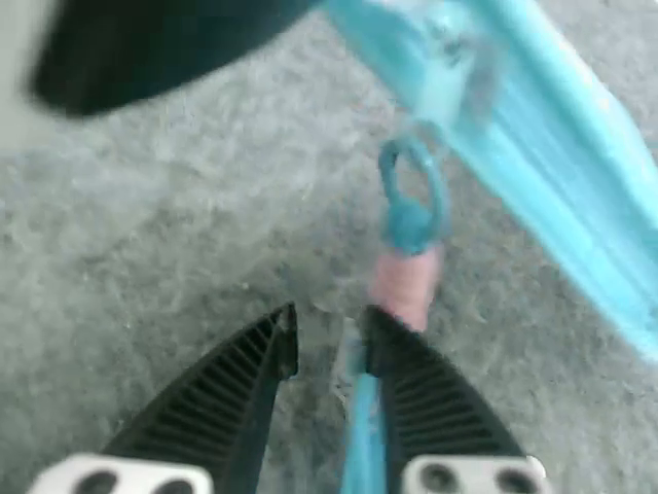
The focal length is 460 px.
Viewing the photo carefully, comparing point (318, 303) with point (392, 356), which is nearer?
point (392, 356)

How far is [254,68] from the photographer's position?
0.21 metres

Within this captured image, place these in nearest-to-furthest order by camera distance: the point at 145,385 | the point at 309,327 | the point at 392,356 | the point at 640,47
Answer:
the point at 392,356, the point at 145,385, the point at 309,327, the point at 640,47

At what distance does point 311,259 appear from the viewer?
0.600 ft

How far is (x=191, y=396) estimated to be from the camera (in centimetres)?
9.1

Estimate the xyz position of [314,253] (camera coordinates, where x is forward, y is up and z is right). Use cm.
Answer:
(18.4, -0.2, -1.0)

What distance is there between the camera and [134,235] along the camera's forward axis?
0.17 metres

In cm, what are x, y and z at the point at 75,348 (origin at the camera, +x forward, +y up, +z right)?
(15.0, -3.3, -8.5)

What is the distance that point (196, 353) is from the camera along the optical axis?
16.0 cm

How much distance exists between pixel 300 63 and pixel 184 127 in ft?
0.21

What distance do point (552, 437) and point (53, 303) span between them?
0.19 metres

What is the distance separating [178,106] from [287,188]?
2.17 inches

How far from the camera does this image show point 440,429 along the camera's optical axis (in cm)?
8.5

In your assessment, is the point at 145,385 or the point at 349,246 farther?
the point at 349,246

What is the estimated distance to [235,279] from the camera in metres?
0.17

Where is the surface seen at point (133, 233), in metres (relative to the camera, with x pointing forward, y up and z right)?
(0.167, 0.005, -0.074)

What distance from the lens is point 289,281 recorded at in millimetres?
177

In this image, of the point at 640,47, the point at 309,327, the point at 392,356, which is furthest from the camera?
the point at 640,47

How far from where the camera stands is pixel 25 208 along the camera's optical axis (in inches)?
6.30

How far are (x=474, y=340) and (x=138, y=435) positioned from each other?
14.4cm

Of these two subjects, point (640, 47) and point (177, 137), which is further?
point (640, 47)

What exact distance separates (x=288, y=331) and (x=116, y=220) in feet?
0.30
